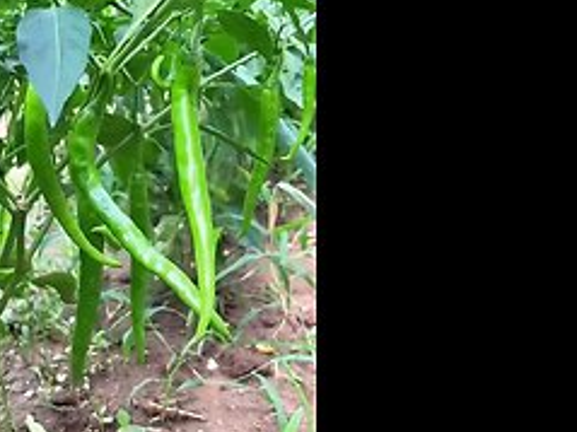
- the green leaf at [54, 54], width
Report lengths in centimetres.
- My estimate is 3.8 cm.
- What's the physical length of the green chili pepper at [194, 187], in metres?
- I make the green chili pepper at [194, 187] about 0.172 m.
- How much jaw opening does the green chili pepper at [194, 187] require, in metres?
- That'd be about 0.017 m.
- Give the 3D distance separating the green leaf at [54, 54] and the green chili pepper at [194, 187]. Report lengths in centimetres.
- Best guess: 16.3 cm.
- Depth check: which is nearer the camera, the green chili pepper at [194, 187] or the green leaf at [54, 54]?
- It's the green leaf.
